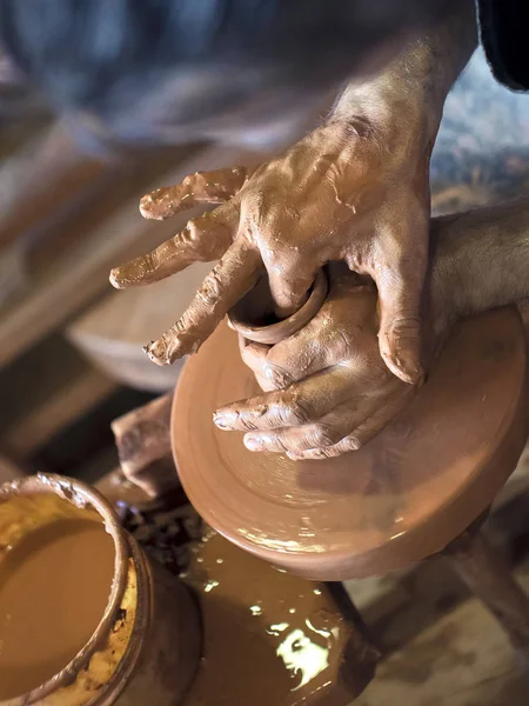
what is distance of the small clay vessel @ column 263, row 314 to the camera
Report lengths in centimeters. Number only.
62.1
